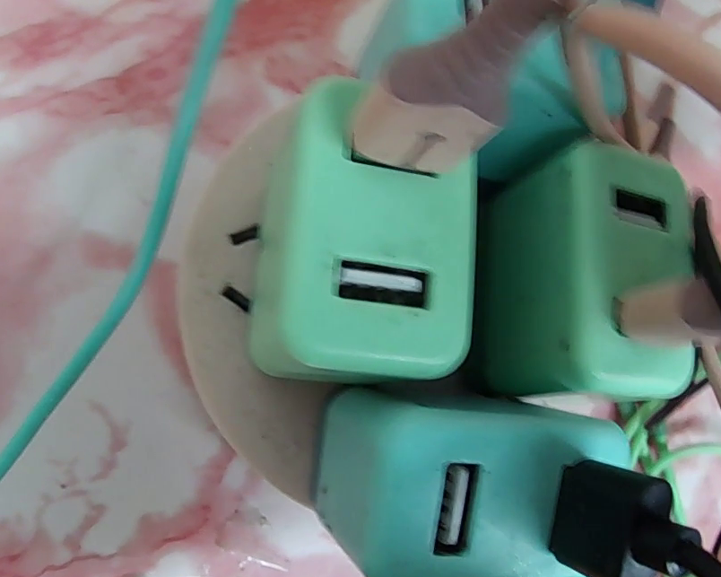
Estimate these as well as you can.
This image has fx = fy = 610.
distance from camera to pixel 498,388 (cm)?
10 cm
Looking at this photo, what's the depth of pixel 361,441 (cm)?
8 cm
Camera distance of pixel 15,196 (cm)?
14 cm
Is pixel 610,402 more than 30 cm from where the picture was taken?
No
